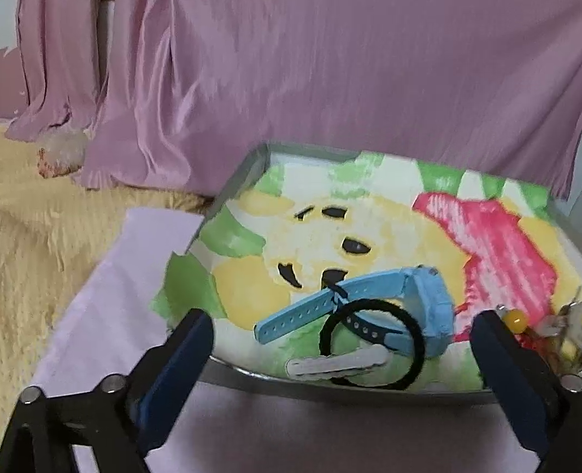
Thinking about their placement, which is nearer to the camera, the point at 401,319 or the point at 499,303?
the point at 401,319

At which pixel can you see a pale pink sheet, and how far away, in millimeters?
(294, 469), 129 millimeters

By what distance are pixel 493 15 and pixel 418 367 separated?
992 mm

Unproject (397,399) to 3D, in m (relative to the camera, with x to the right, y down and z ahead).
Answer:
(0.048, 0.078, 0.141)

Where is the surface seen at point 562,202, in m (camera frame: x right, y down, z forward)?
(1.106, -0.130, 1.051)

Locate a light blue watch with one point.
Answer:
(392, 292)

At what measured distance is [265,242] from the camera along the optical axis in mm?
251

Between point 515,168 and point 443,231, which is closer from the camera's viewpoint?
point 443,231

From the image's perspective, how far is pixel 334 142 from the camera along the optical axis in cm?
90.8

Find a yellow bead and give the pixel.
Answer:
(515, 320)

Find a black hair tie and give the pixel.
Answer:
(417, 340)

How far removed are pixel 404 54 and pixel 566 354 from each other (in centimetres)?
84.9

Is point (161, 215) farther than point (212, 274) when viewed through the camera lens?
Yes

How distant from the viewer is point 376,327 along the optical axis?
171mm

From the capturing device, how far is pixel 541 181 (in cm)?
92.6

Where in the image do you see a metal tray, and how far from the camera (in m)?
(239, 174), 0.281 m

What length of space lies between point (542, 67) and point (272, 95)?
2.690 ft

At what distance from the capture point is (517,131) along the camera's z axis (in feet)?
2.671

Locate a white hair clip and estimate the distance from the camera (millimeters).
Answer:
(335,365), 162 millimeters

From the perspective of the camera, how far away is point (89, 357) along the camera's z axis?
159 millimetres

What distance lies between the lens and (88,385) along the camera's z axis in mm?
145

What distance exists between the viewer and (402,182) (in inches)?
12.79

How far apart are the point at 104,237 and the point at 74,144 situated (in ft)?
1.748
